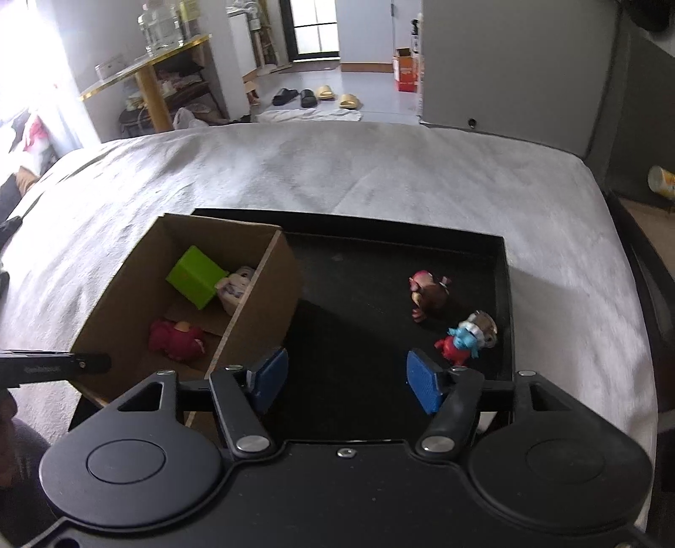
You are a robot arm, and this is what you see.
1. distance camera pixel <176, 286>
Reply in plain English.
28.9 cm, roughly.
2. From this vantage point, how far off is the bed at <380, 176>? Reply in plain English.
It's roughly 50.2 cm from the lens.
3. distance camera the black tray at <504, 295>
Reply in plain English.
It's 30.4 cm away.
